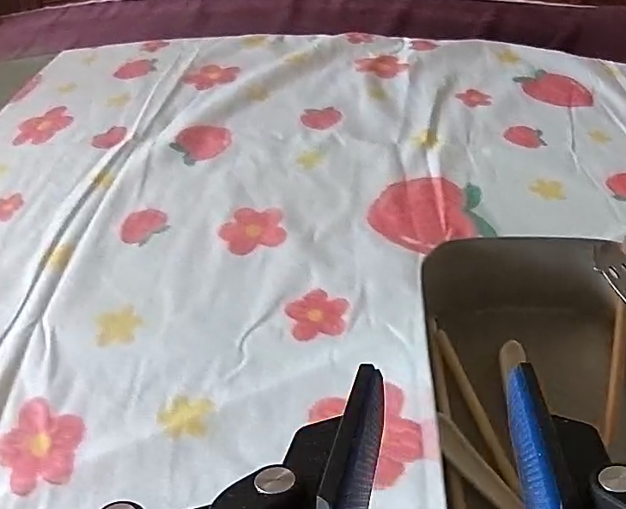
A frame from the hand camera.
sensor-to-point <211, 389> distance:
26 cm
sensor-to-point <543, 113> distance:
43 cm
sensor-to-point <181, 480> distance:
22 cm
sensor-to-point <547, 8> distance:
95 cm
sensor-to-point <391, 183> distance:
37 cm
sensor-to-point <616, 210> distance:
33 cm
